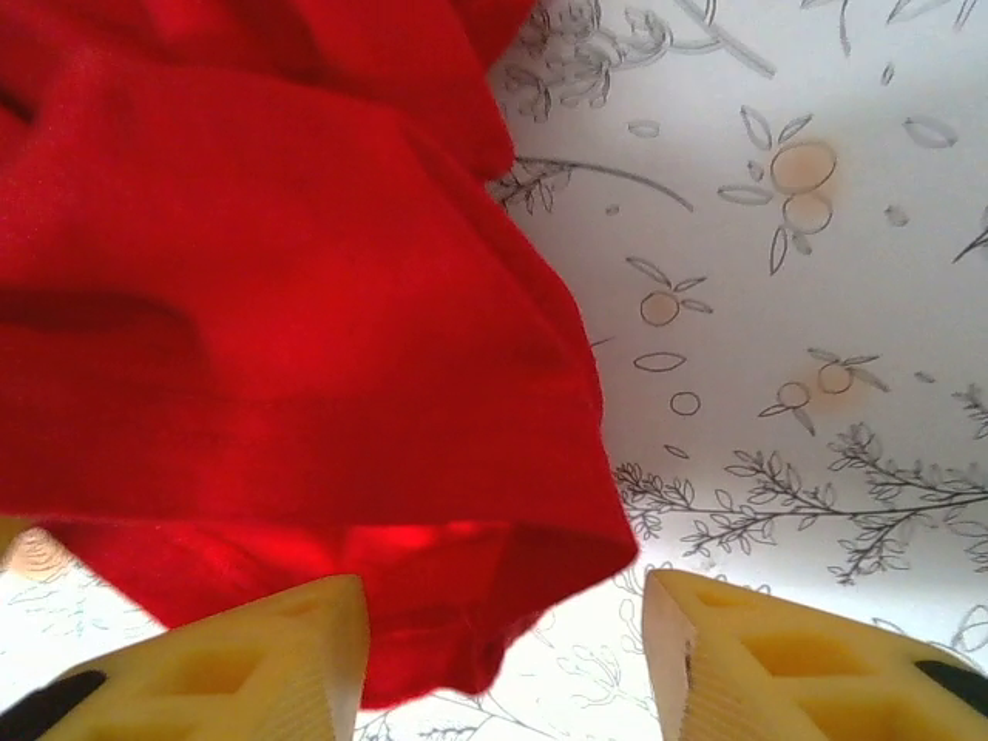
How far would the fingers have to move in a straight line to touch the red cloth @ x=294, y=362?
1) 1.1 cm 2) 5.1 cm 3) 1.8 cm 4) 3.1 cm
2)
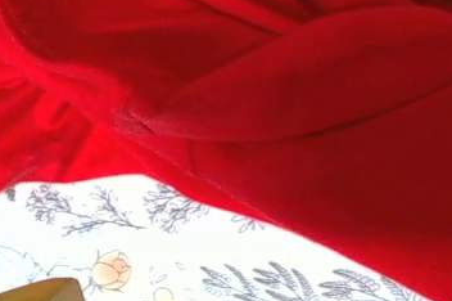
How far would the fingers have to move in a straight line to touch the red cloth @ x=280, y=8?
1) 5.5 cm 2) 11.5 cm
2)
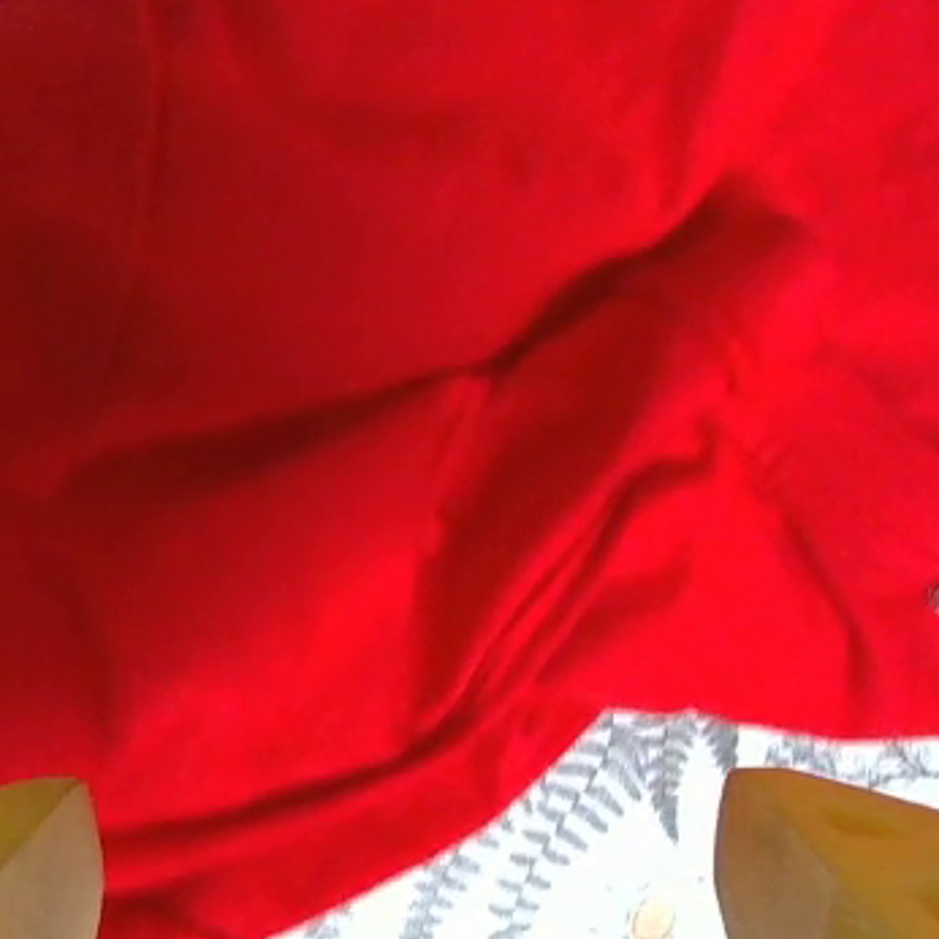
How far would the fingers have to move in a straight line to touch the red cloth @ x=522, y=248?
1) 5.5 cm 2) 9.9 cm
2)
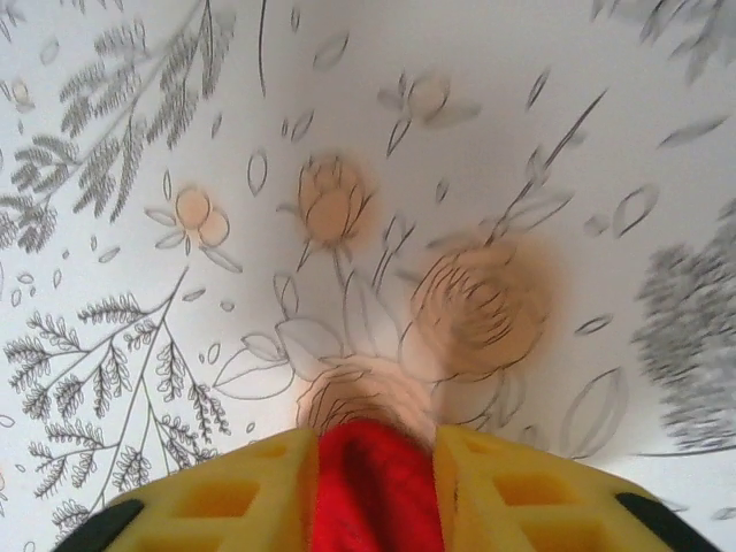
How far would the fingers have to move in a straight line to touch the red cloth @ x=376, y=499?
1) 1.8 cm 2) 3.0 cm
1)
